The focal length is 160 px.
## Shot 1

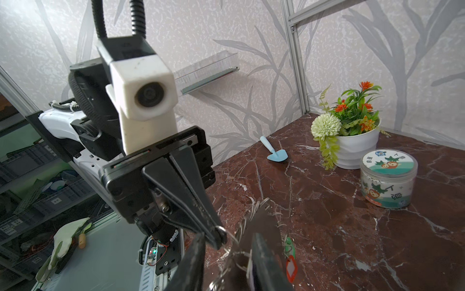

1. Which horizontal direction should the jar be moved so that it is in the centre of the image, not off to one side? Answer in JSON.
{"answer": "left"}
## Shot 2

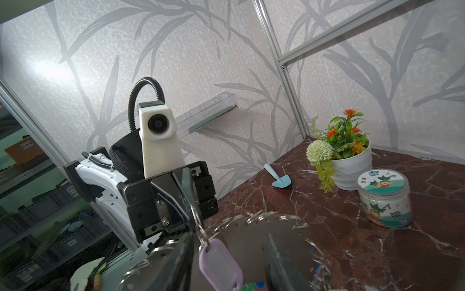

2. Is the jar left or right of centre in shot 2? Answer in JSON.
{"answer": "right"}
